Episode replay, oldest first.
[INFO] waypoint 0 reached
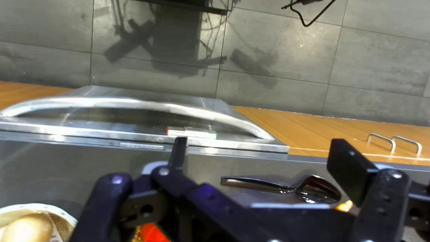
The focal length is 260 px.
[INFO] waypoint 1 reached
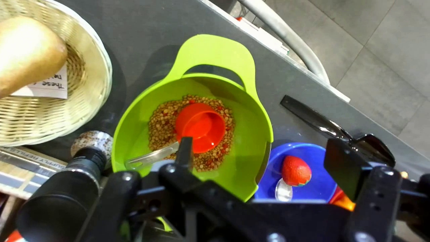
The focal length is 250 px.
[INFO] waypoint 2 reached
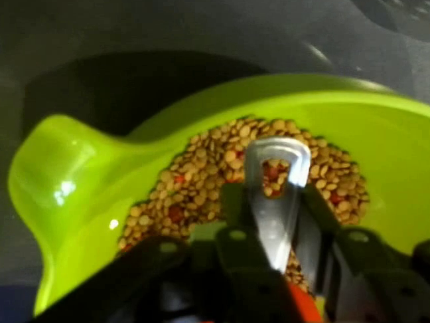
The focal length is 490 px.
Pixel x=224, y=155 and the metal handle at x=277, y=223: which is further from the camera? Pixel x=224, y=155.
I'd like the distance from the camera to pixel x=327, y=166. 23.9 centimeters.
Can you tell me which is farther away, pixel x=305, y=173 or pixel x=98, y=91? Pixel x=98, y=91.
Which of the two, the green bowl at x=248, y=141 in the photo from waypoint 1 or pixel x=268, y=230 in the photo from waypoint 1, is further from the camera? The green bowl at x=248, y=141 in the photo from waypoint 1.
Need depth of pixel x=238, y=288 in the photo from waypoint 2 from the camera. 9.7 centimeters.
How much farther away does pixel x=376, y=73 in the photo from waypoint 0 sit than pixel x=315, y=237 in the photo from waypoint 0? 141.5 centimeters.
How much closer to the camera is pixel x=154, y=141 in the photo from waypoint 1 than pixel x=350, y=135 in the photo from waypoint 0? 64.1 centimeters.
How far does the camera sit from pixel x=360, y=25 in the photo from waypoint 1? 132.7 centimeters.
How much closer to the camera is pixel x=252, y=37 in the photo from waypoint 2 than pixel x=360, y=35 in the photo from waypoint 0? 121.3 centimeters.
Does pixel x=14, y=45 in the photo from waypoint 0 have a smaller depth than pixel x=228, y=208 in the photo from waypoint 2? No.
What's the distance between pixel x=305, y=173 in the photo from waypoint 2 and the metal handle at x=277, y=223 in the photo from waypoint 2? 1.9 centimeters.
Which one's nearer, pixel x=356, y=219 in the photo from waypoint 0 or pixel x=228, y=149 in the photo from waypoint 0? Pixel x=356, y=219 in the photo from waypoint 0.
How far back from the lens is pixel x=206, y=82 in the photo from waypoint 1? 30.5 centimeters.
